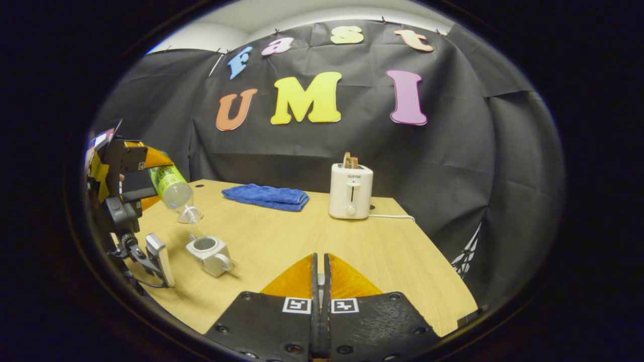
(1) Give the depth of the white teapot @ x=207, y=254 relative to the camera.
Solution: Its depth is about 174 millimeters.
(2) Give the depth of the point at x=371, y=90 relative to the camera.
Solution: Its depth is about 566 millimeters.
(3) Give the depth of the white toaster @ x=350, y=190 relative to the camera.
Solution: Its depth is about 461 millimeters.
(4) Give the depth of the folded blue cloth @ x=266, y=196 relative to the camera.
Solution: Its depth is about 591 millimeters.
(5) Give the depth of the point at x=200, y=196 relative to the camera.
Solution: Its depth is about 567 millimeters.
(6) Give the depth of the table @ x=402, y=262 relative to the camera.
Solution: Its depth is about 257 millimeters.
